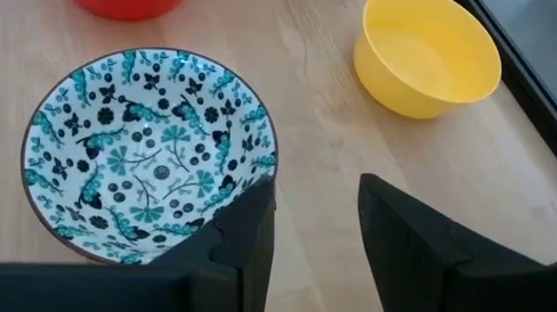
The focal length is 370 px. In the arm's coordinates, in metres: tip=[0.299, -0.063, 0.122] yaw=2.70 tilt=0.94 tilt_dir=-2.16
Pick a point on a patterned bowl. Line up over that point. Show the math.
Patterned bowl: at (148, 156)
Spot straight below the gripper: (250, 273)
Gap right in the picture ≈ -0.067 m
Gap up in the picture ≈ 0.062 m
Picture right, in the arm's axes = (cos(yaw), sin(yaw)) = (cos(2.70), sin(2.70)) = (-0.904, 0.427)
Picture up, in the arm's axes = (-sin(yaw), cos(yaw)) = (-0.427, -0.904)
Move = gap right × picture right + gap up × picture up = -0.067 × (-0.904, 0.427) + 0.062 × (-0.427, -0.904) = (0.034, -0.085) m
Goal = tip + move = (0.299, -0.063) + (0.034, -0.085) = (0.333, -0.148) m
Distance to move = √(0.034² + (-0.085)²) = 0.092 m
Lined up to begin with (within 0.02 m)? 0.092 ≥ 0.02, so no
